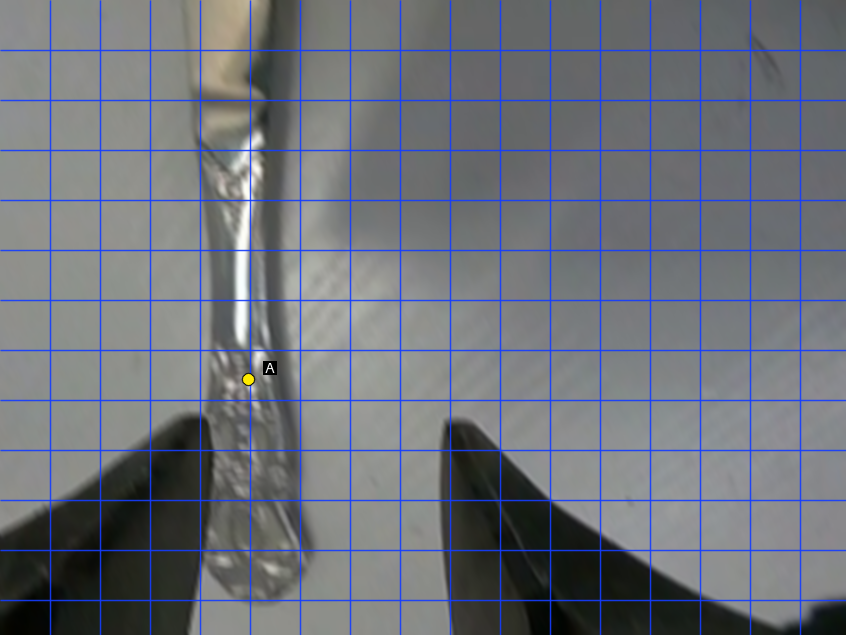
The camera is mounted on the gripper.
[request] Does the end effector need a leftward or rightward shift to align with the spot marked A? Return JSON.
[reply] {"result": "left"}
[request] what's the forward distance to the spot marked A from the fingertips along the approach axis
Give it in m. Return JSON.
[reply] {"result_m": 0.038}
